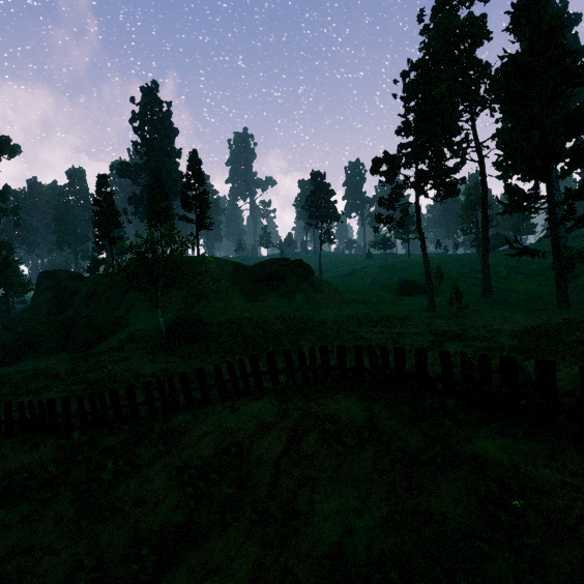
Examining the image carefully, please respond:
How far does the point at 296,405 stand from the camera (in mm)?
8368

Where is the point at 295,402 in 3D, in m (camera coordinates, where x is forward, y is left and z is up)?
(8.59, -0.11, -2.91)

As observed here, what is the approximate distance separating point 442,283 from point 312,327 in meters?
35.2

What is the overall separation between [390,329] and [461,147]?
25288mm

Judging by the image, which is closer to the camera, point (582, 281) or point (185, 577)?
point (185, 577)

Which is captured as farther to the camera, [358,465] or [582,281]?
[582,281]

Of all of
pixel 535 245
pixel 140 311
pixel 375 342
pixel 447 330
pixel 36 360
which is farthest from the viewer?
pixel 535 245

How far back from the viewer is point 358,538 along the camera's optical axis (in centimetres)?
502

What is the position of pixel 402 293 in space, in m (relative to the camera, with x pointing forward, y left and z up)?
(52.45, -17.68, -0.33)

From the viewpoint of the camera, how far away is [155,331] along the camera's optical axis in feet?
112

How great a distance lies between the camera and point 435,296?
4928cm

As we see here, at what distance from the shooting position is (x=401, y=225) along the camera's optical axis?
131 ft

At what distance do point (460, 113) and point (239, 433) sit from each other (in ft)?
166

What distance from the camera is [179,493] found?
753cm

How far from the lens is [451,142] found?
39.5 metres

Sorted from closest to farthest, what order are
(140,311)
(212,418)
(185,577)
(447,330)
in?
(185,577), (212,418), (447,330), (140,311)

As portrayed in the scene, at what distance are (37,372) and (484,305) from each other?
46.2 m

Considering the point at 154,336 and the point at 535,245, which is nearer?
the point at 154,336

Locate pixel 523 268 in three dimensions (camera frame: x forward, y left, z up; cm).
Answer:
(5983, -4252, 419)

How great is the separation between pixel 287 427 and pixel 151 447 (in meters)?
4.32

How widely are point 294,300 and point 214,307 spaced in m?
10.1

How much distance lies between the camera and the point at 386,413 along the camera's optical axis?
6819 mm

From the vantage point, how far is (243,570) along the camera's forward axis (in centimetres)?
556
